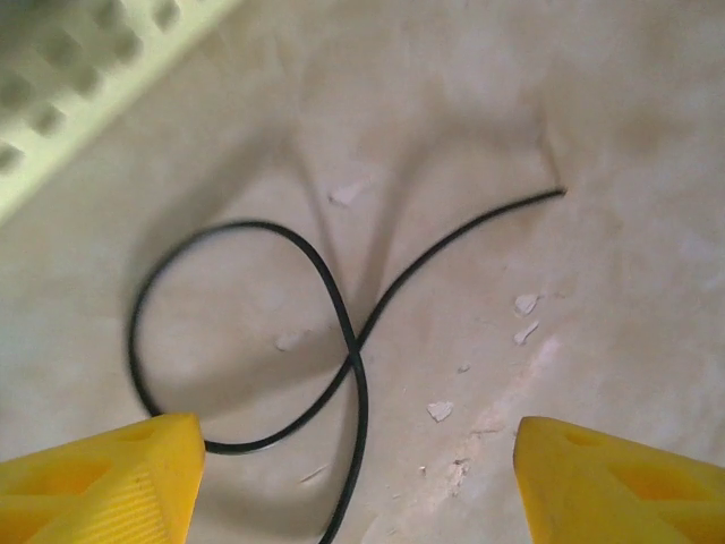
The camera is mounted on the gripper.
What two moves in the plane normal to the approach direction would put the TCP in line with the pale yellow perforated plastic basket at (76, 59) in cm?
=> Left: 7.0 cm / up: 7.2 cm
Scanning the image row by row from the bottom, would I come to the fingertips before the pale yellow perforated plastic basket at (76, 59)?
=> Yes
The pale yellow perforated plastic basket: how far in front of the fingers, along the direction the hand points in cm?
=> 5.1 cm
